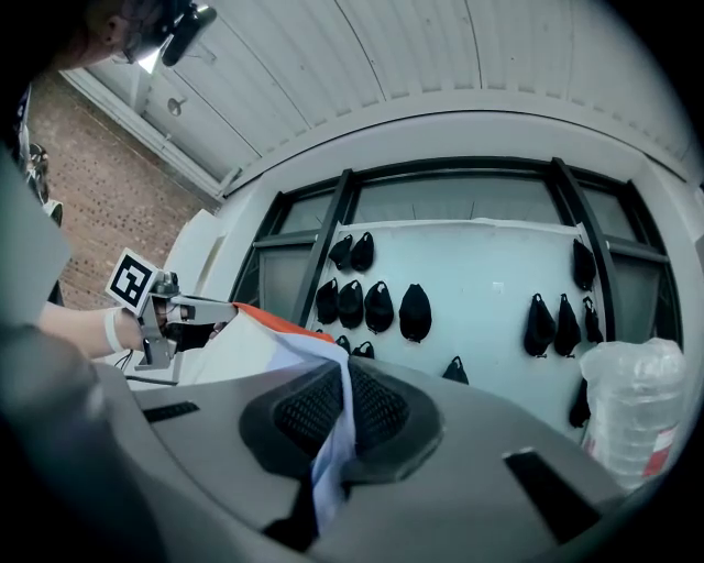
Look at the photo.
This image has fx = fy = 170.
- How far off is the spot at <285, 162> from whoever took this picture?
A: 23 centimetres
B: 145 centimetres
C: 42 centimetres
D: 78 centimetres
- B
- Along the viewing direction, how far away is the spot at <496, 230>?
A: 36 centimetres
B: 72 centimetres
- B
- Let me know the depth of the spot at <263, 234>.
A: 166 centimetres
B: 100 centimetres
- A
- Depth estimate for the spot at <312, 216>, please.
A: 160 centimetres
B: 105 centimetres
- A
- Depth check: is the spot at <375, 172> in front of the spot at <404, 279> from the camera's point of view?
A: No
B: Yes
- A
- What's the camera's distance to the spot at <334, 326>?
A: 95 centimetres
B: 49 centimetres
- A
